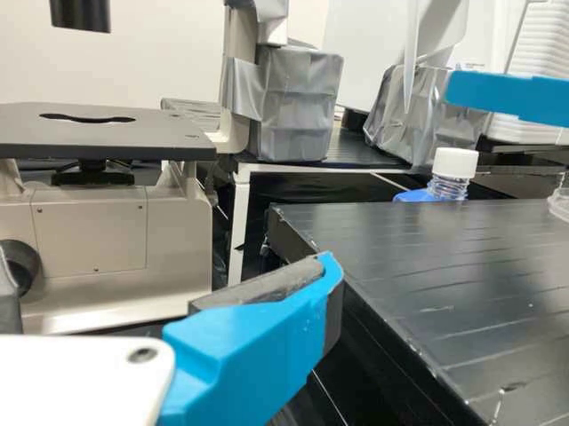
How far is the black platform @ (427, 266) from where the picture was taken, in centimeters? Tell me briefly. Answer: Somewhere near 22.5 cm.
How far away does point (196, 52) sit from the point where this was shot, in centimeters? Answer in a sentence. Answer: Its depth is about 97.0 cm.
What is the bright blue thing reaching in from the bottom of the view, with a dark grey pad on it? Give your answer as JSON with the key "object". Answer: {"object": "gripper finger"}
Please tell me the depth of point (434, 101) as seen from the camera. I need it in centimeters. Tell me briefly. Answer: 43.5 cm.
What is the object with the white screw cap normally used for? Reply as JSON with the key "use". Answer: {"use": "holding liquid"}
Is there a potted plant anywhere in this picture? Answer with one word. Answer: No
